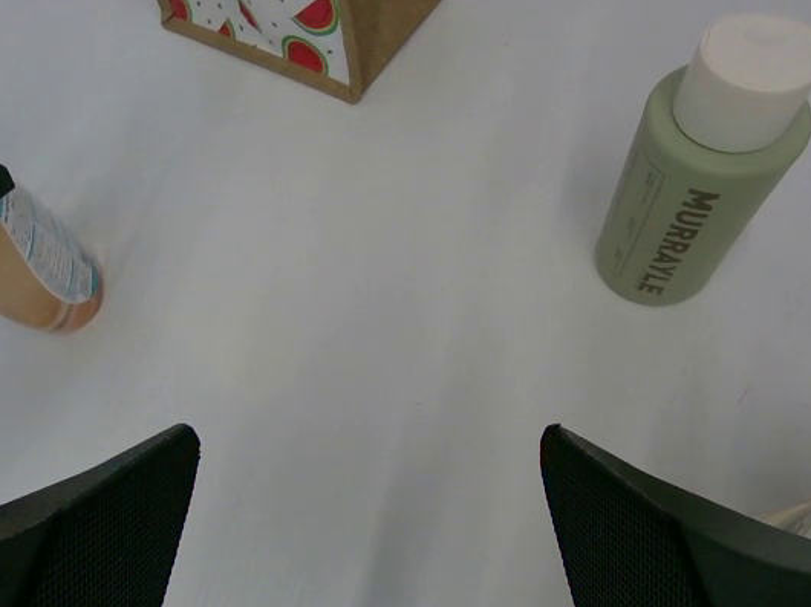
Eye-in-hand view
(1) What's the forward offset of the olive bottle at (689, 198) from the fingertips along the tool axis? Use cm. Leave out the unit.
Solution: 15.2
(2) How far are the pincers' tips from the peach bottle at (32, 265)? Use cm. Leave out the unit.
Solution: 29.6
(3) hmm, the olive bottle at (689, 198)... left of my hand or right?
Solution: right
